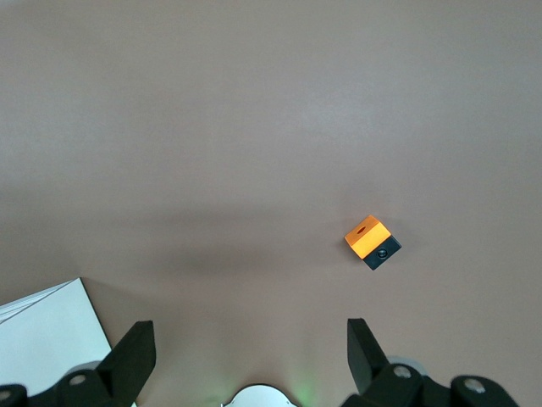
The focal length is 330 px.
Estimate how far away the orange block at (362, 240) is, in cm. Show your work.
Actual size ≈ 7.1 cm
Edge pixels: (352, 249), (381, 224)
Size in the image = sqrt((381 - 352)^2 + (249 - 224)^2) = 38 px
Distance from the camera = focal length * actual size / size in the image = 330 * 7.1 / 38 = 61.7 cm
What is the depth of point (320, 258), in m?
0.695
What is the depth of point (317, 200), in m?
0.677
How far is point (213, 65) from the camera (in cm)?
64.5
